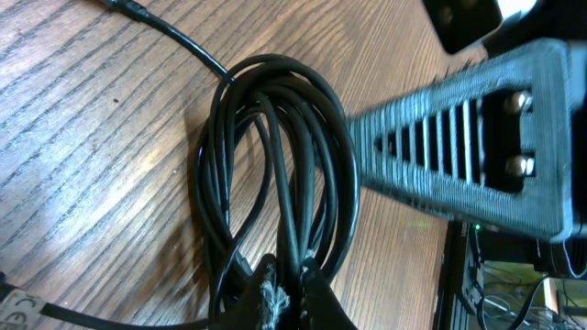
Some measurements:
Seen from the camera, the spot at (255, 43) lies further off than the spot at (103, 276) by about 8 cm.
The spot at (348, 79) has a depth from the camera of 29 cm.
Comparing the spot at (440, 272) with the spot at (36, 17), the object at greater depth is the spot at (440, 272).
